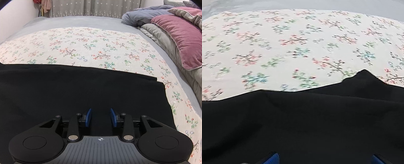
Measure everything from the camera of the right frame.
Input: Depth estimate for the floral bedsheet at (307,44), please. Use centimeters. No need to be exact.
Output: Around 35 cm.
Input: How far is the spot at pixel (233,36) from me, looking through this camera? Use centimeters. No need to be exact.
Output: Around 39 cm.
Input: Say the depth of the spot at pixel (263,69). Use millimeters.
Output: 287 mm or so.
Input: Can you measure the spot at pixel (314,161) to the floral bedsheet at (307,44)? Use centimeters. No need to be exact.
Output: I'd say 24 cm.
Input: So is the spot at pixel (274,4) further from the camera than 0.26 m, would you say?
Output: Yes.
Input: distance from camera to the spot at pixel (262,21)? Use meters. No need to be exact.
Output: It's 0.45 m away.
